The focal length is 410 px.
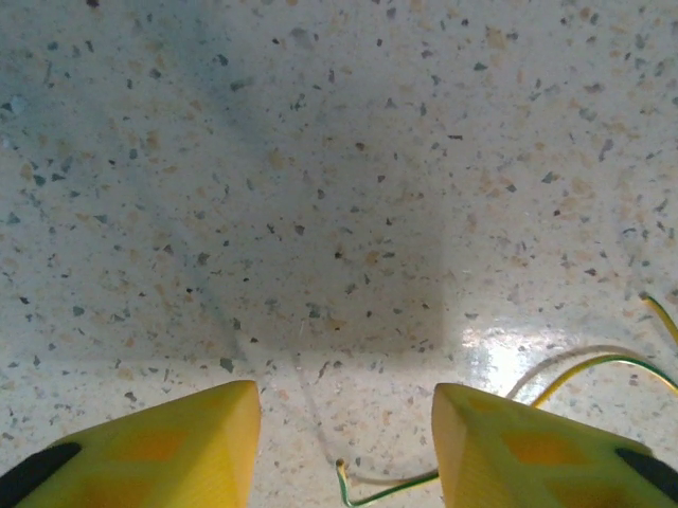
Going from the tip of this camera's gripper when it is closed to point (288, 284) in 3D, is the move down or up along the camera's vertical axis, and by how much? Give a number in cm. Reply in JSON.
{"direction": "up", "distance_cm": 2.7}

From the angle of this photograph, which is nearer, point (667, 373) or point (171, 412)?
point (171, 412)

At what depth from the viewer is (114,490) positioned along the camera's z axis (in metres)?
0.060

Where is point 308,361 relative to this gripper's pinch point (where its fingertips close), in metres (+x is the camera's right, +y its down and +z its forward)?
(-0.009, -0.007, 0.013)

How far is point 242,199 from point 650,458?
0.088 m

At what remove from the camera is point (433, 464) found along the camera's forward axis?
0.378 feet

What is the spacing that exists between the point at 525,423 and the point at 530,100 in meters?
0.066

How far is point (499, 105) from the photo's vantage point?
0.089 m

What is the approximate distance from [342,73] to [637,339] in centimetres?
9.9

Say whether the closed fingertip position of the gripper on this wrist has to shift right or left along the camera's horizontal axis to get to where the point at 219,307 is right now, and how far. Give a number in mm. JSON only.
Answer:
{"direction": "left", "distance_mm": 31}

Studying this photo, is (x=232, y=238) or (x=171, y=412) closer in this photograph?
(x=171, y=412)

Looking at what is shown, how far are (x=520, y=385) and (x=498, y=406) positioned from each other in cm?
3.7

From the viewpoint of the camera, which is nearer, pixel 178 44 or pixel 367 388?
pixel 178 44

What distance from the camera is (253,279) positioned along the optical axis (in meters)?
0.099

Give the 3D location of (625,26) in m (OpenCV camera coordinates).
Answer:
(0.060, -0.047, 0.085)

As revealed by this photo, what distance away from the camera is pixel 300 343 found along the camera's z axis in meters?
0.104

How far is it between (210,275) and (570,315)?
9.0cm

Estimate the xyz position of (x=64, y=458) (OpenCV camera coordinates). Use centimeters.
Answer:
(-4.1, 3.1, 6.1)

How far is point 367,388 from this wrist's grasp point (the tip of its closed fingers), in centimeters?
1.6

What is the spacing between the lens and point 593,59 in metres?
0.087

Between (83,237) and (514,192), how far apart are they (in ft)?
0.331

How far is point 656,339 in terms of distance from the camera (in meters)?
0.106

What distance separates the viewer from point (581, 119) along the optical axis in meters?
0.090

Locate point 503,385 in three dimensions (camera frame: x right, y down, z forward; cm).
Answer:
(4.4, 3.5, 10.9)

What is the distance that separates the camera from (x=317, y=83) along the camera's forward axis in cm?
8.8
